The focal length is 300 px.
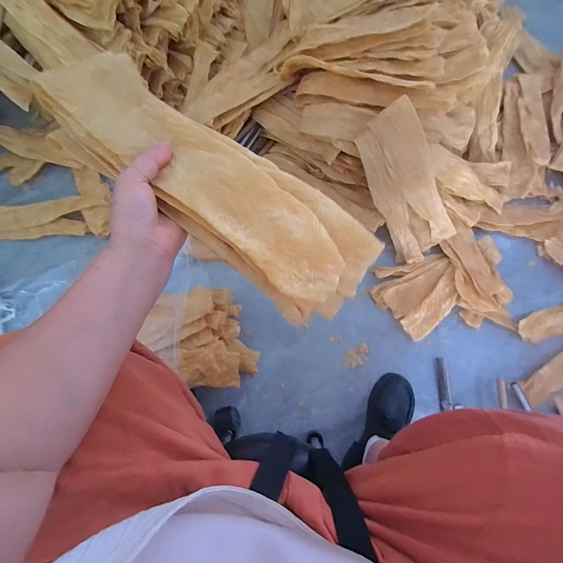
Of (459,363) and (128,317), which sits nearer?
(128,317)

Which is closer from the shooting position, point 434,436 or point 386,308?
point 434,436

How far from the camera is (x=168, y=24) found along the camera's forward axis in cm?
67.2

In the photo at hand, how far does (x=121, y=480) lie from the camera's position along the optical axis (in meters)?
0.29

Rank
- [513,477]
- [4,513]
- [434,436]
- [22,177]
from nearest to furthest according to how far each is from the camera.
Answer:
1. [4,513]
2. [513,477]
3. [434,436]
4. [22,177]

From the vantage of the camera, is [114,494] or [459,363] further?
[459,363]

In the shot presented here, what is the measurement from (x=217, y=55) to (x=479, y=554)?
1.03 m

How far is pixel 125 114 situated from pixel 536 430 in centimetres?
50.9

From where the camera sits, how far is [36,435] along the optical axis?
0.23 meters

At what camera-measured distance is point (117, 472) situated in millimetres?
291

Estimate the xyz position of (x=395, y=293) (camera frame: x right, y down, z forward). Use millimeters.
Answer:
(280, 29, 727)

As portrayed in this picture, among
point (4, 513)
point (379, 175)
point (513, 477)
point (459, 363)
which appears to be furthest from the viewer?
point (459, 363)

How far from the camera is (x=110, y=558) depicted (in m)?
0.18

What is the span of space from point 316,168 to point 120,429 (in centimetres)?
66.5

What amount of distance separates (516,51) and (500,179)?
1.597 feet

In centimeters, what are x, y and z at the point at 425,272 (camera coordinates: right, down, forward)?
(35.6, -2.2, 73.5)

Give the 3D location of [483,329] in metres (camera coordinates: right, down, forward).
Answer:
(0.486, 0.115, 0.712)

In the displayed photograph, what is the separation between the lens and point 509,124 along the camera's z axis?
0.83 metres

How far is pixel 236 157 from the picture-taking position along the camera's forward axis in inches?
11.75

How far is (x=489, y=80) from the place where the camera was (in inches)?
29.66

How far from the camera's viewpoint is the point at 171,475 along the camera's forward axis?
0.998ft

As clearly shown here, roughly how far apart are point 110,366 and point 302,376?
49.8 centimetres

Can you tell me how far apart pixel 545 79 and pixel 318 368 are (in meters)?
1.06
